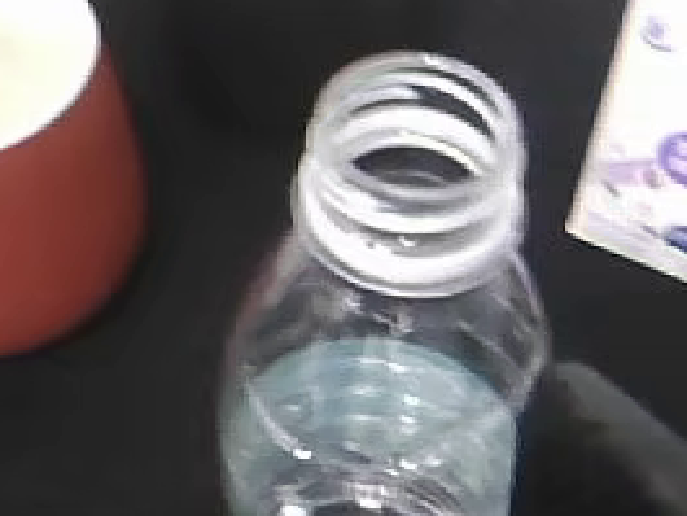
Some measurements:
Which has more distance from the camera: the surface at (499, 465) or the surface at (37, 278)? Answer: The surface at (37, 278)
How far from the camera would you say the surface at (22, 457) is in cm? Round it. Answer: ~31cm
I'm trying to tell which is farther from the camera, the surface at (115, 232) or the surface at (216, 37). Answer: The surface at (216, 37)
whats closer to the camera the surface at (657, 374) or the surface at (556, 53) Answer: The surface at (657, 374)
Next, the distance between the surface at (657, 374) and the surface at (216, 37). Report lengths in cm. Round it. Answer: ~16cm
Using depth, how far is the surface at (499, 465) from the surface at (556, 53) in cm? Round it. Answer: ~21cm
